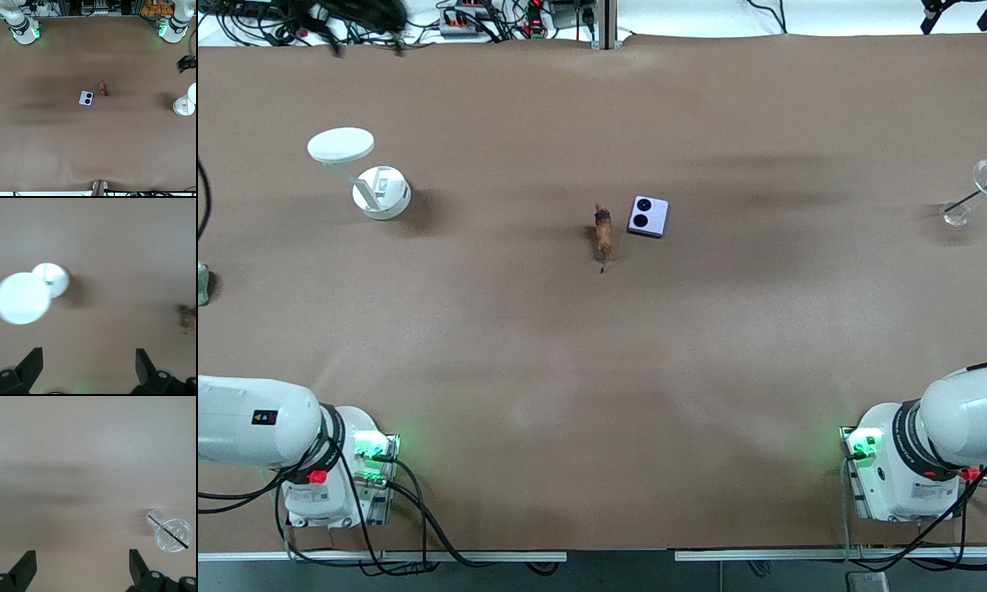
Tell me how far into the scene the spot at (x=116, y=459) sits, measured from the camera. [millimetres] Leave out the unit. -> 514
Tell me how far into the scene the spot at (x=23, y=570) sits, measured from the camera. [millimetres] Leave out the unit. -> 120
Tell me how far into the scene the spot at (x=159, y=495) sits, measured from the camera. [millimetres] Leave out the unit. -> 543
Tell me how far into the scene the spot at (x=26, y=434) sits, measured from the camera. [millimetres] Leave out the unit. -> 495
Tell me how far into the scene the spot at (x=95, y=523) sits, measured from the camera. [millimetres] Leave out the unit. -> 567
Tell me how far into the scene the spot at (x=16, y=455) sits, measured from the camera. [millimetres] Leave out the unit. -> 510
